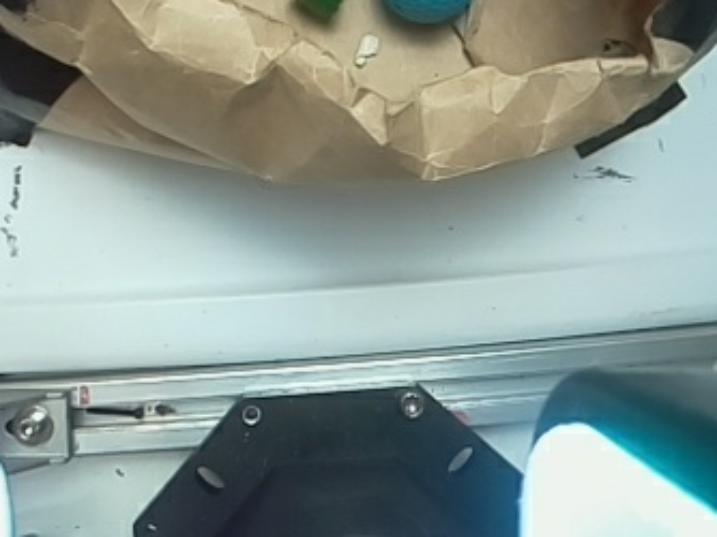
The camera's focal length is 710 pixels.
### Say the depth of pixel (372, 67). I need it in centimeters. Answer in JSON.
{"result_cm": 28.4}

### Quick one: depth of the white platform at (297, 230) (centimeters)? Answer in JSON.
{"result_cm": 28.6}

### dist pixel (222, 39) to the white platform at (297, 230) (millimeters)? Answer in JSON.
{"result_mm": 120}

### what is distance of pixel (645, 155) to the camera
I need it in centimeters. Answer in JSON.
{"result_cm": 30.4}

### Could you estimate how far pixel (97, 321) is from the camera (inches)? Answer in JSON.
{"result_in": 10.9}

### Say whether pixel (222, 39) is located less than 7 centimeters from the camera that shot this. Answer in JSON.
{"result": false}

